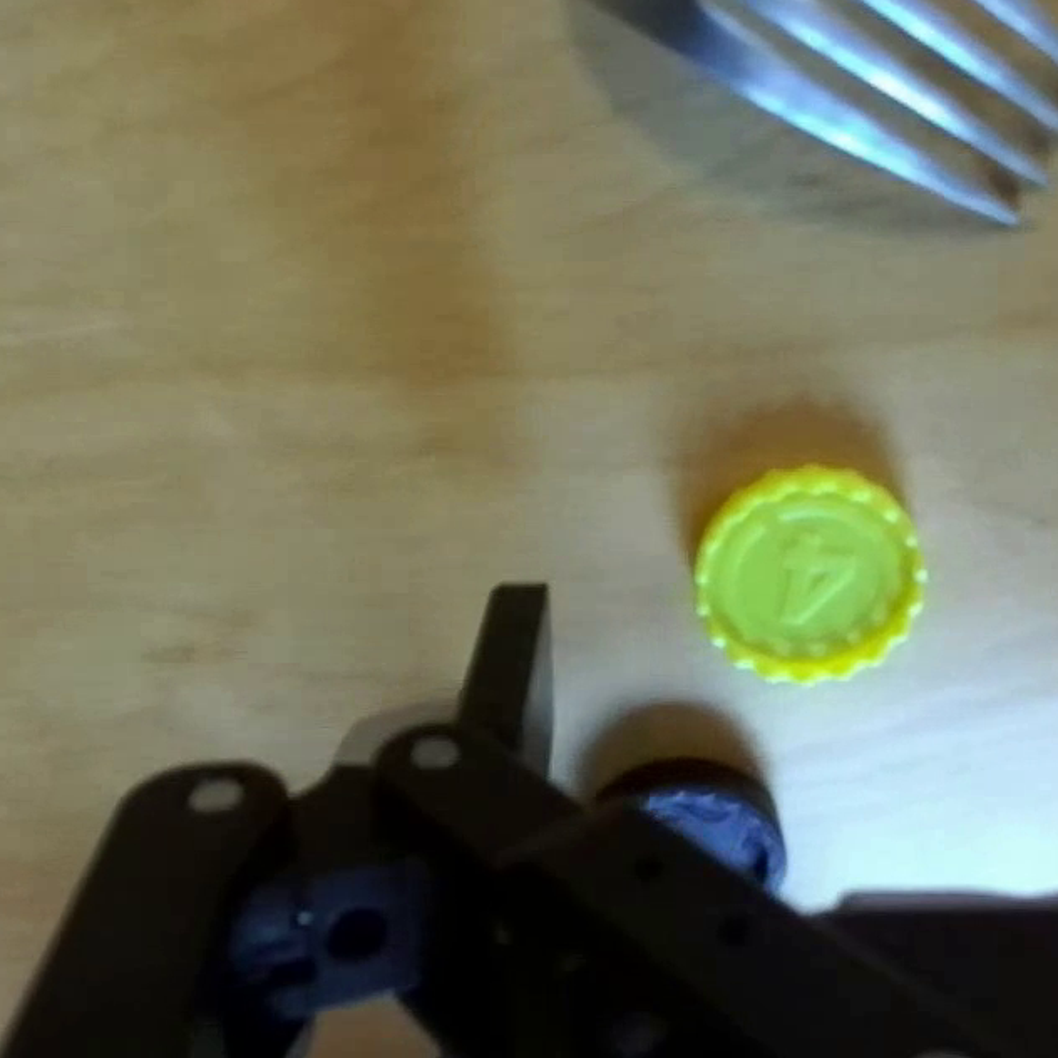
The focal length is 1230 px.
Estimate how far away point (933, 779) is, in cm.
18.9
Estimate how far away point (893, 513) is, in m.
0.16
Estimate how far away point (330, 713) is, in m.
0.18
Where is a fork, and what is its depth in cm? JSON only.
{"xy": [816, 10], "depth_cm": 13.0}
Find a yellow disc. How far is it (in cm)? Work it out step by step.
Position in the image: (807, 576)
Edge pixels: (693, 588), (924, 559)
Size in the image = √((924 − 693)² + (588 − 559)²) = 233 px
Real size ≈ 3.2 cm
Distance = focal length × real size ÷ size in the image = 1230 × 3.2 ÷ 233 = 16.9 cm
